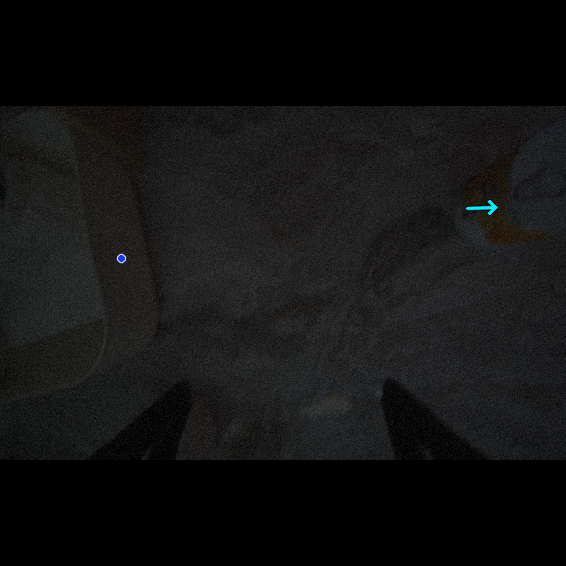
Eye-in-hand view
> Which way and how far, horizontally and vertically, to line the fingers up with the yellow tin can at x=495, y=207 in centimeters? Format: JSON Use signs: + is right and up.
{"right_cm": 17.3, "up_cm": 6.5}
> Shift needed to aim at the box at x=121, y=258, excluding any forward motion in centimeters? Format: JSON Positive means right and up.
{"right_cm": -17.2, "up_cm": 1.3}
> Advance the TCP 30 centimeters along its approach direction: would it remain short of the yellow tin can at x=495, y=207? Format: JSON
{"answer": false}
